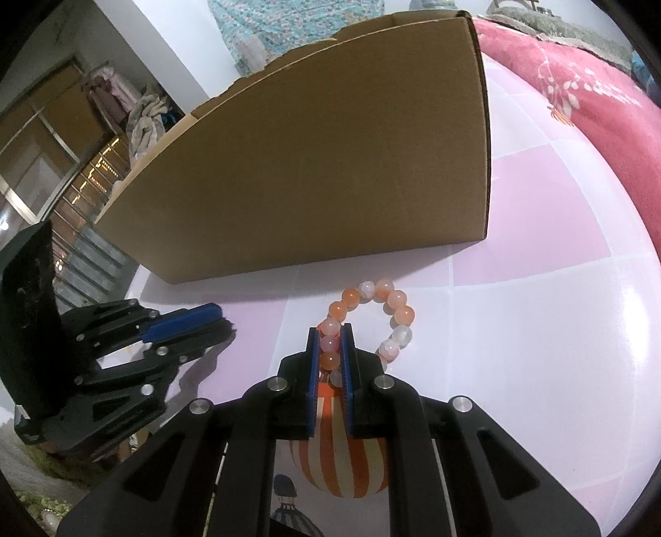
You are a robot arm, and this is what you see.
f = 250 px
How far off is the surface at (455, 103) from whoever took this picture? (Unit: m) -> 0.065 meters.
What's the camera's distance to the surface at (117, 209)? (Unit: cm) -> 13.1 centimeters.
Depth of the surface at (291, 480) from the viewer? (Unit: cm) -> 10.0 centimeters.
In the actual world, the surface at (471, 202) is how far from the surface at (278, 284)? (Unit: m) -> 0.128 meters.
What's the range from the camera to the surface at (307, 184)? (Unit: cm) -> 10.8 centimeters.
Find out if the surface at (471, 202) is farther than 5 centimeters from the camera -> Yes.
